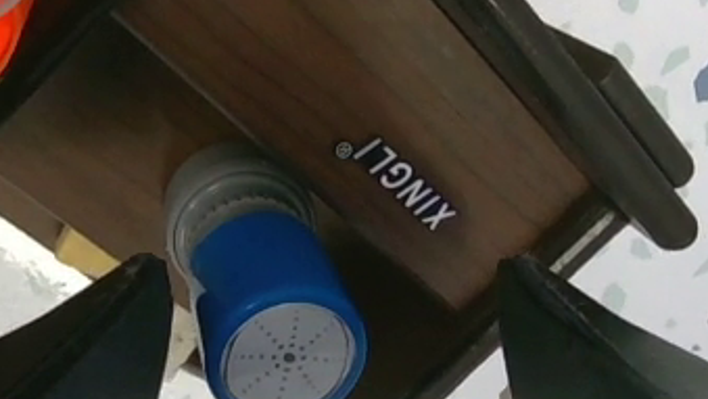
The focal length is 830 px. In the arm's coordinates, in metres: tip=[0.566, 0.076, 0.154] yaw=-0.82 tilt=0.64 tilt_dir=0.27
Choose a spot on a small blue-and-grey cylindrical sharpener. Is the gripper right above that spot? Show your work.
Small blue-and-grey cylindrical sharpener: pixel (276, 320)
Spot straight below the gripper: (330, 266)
Gap right in the picture ≈ -0.014 m
Gap up in the picture ≈ 0.000 m
Picture right, in the arm's axes = (cos(yaw), sin(yaw)) = (cos(-0.82), sin(-0.82)) = (0.682, -0.731)
Picture up, in the arm's axes = (-sin(yaw), cos(yaw)) = (0.731, 0.682)
Move = gap right × picture right + gap up × picture up = -0.014 × (0.682, -0.731) + 0.000 × (0.731, 0.682) = (-0.010, 0.010) m
Goal = tip + move = (0.566, 0.076) + (-0.010, 0.010) = (0.556, 0.086) m
Length of the move = √((-0.010)² + 0.010²) = 0.014 m
Lined up (within 0.02 m)? 0.014 < 0.02, so yes
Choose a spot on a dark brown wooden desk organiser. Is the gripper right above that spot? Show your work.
Dark brown wooden desk organiser: pixel (301, 3)
Spot straight below the gripper: (330, 266)
Gap right in the picture ≈ -0.004 m
Gap up in the picture ≈ 0.047 m
Picture right, in the arm's axes = (cos(yaw), sin(yaw)) = (cos(-0.82), sin(-0.82)) = (0.682, -0.731)
Picture up, in the arm's axes = (-sin(yaw), cos(yaw)) = (0.731, 0.682)
Move = gap right × picture right + gap up × picture up = -0.004 × (0.682, -0.731) + 0.047 × (0.731, 0.682) = (0.032, 0.035) m
Goal = tip + move = (0.566, 0.076) + (0.032, 0.035) = (0.598, 0.111) m
Length of the move = √(0.032² + 0.035²) = 0.047 m
Lined up (within 0.02 m)? 0.047 ≥ 0.02, so no
